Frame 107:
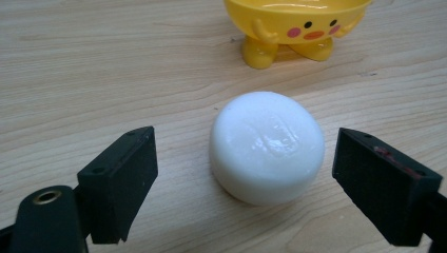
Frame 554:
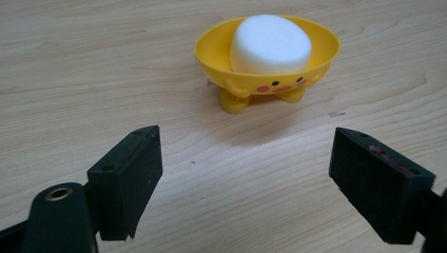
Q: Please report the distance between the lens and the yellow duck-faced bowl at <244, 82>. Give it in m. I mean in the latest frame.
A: About 0.172 meters from the camera.
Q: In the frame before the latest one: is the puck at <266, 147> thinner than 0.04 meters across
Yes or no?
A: no
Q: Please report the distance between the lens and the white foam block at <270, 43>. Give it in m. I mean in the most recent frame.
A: I'd say 0.178 meters.
